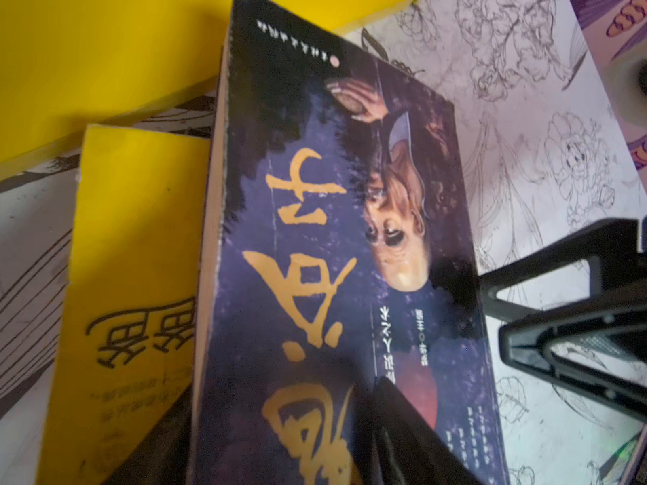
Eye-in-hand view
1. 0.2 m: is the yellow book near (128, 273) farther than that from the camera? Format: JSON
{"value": false}
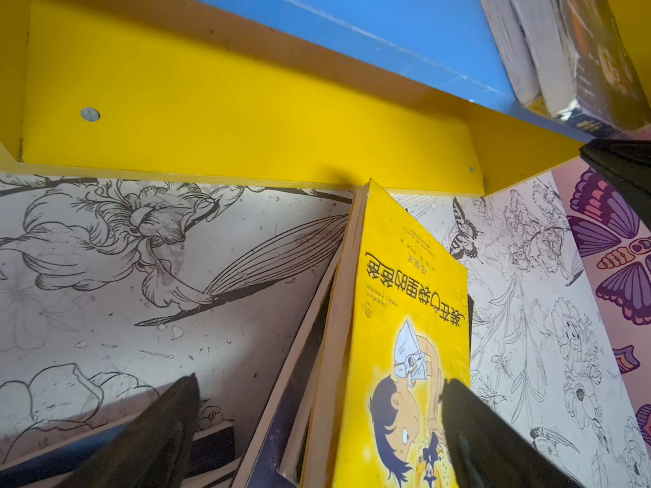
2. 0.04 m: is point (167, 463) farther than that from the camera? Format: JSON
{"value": true}
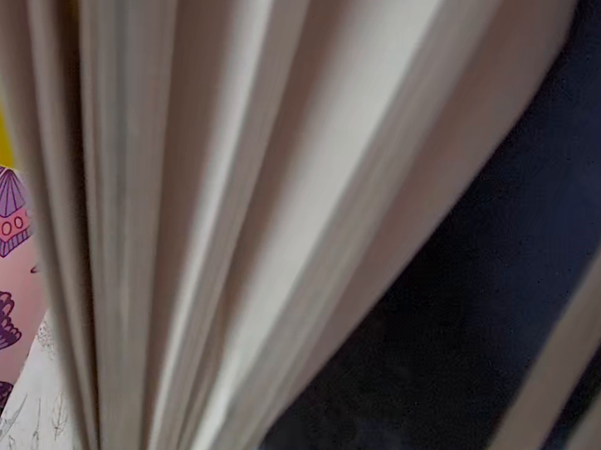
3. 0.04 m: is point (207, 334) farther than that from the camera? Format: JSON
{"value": true}
